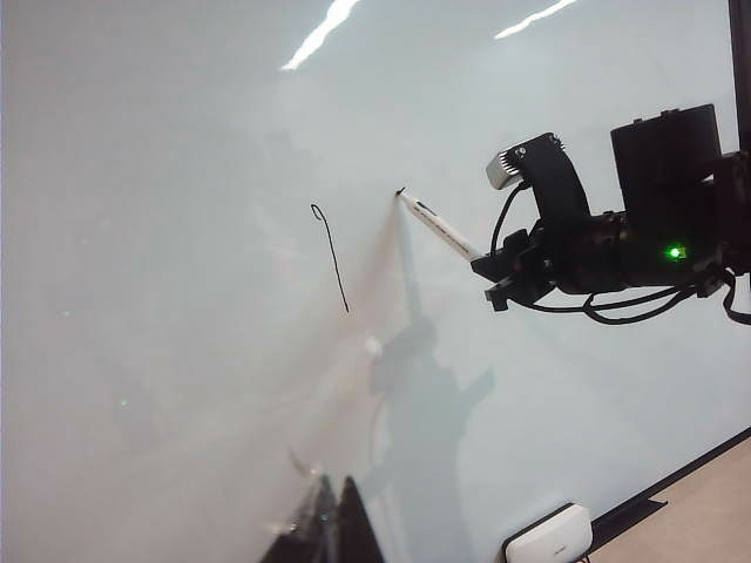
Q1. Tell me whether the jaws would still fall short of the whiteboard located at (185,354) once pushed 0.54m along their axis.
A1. Nope

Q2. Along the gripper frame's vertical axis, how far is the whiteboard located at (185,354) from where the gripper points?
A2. Down: 0.218m

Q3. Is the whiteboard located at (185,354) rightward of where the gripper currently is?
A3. Nope

